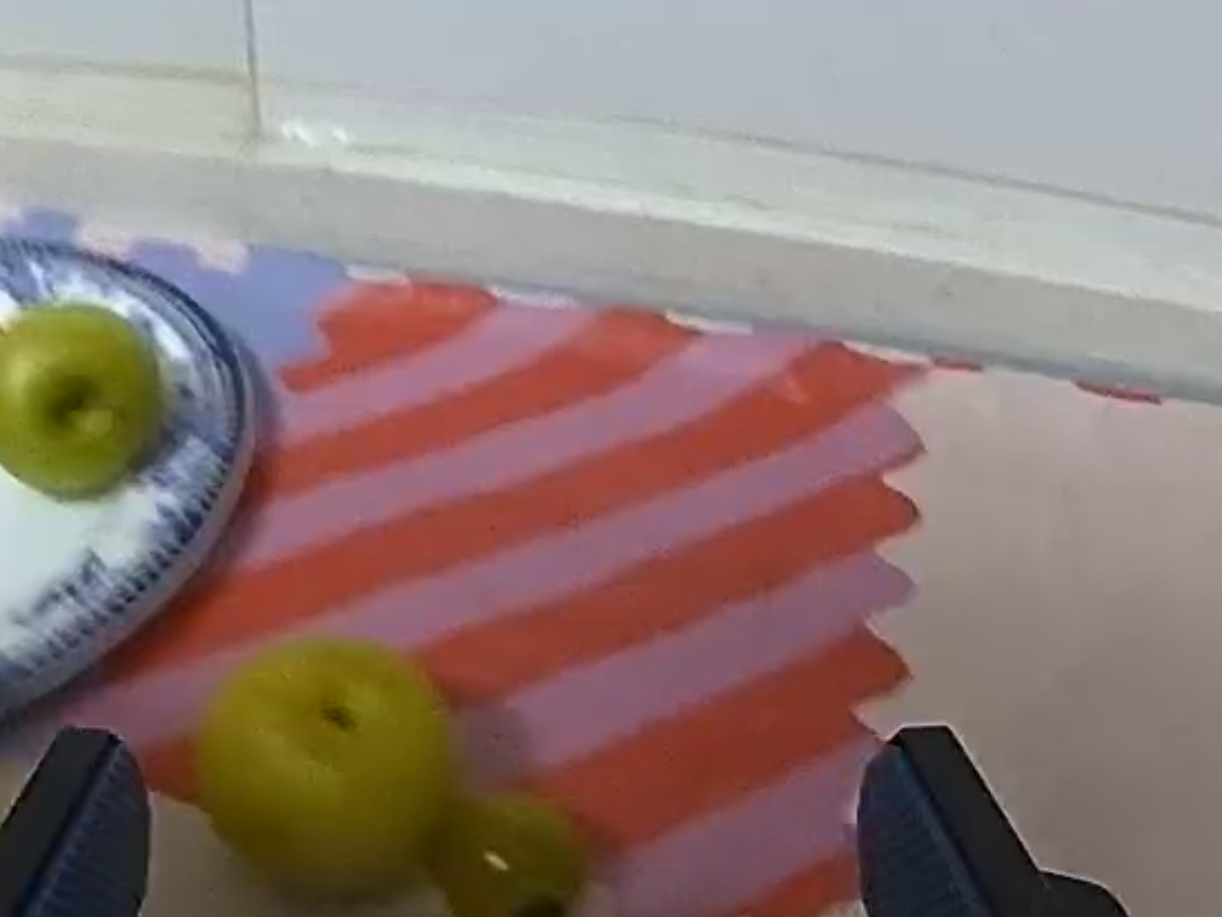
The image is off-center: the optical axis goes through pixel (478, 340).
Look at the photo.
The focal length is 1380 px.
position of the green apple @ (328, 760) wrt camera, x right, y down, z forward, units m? (-0.030, 0.066, 0.230)
